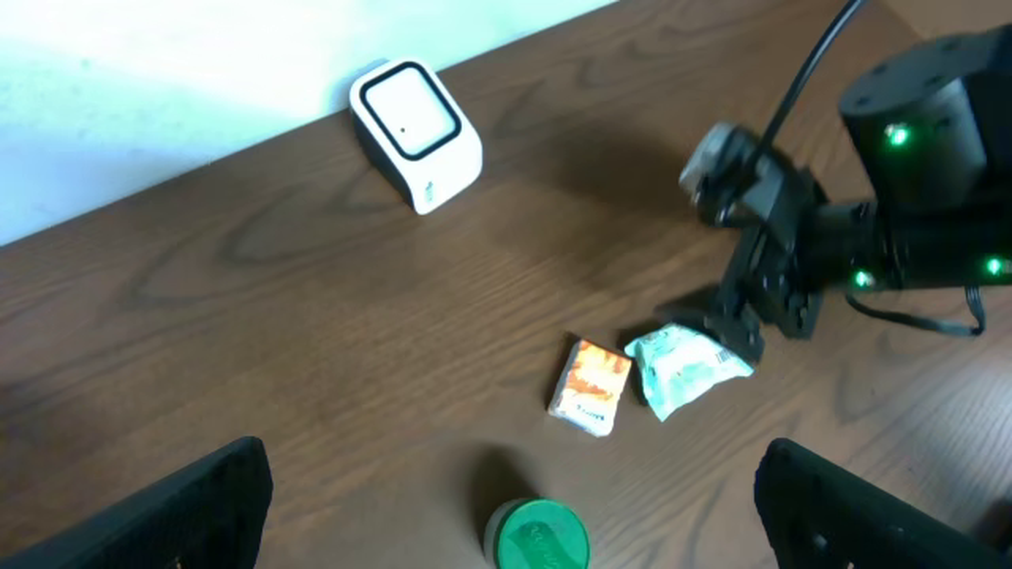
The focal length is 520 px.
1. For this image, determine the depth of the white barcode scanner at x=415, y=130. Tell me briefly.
0.480 meters, roughly.
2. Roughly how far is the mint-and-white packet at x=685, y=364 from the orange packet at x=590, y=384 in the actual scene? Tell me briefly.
0.100 meters
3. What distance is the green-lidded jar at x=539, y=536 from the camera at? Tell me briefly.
That's 0.357 meters.
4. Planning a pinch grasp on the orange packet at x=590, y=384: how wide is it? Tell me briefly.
Approximately 0.057 meters.
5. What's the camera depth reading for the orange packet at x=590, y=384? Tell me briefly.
Around 0.459 meters.
